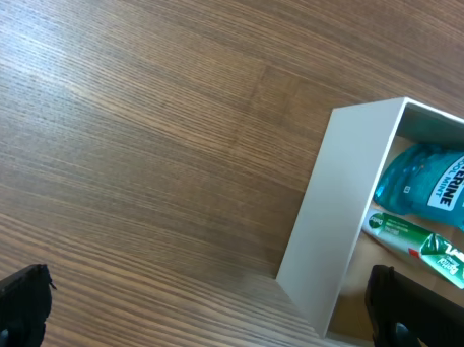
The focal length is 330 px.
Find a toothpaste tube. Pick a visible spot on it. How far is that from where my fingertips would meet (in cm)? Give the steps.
Where the fingertips would meet: at (206, 281), depth ≈ 9.5 cm
Toothpaste tube: at (407, 238), depth ≈ 26.7 cm
Forward = object depth − fingertip depth = 26.7 − 9.5 = 17.2 cm
Right of the fingertips ≈ 16.2 cm
Down from the fingertips ≈ 2.7 cm
Straight-line distance = √(forward² + right² + down²) = √(17.2² + 16.2² + 2.7²) = 23.8 cm
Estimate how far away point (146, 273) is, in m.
0.318
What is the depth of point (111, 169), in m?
0.307
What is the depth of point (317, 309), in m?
0.249
